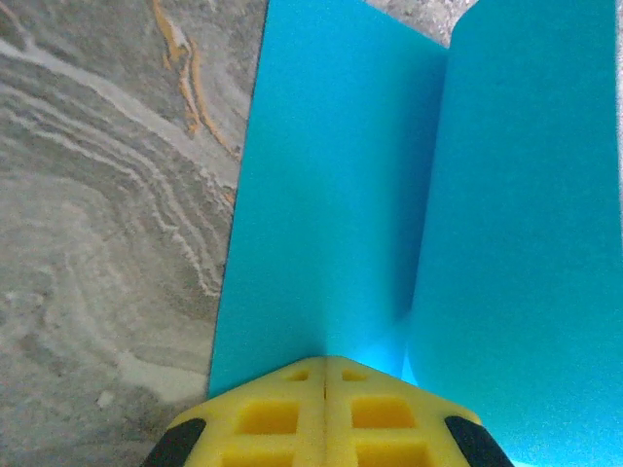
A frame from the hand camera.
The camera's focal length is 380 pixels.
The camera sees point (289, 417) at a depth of 7 centimetres.
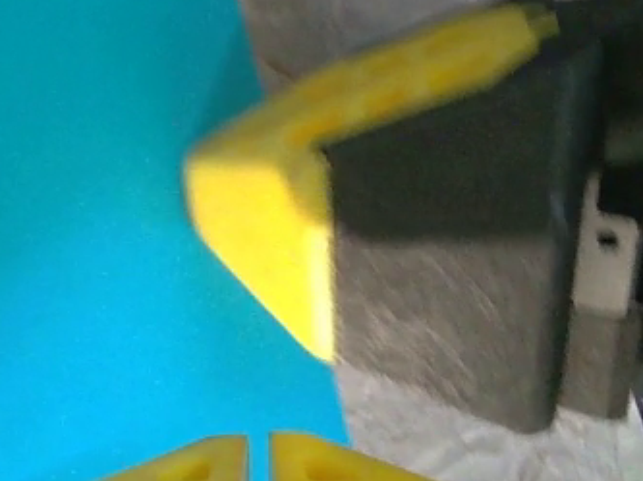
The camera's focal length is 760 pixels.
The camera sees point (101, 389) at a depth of 13 centimetres.
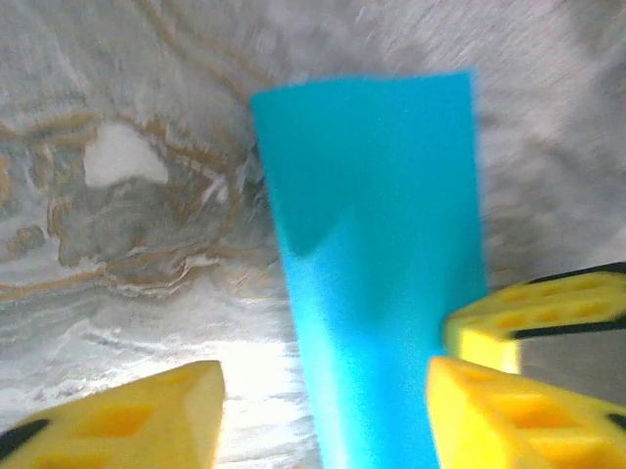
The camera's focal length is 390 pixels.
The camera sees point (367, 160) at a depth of 13 centimetres.
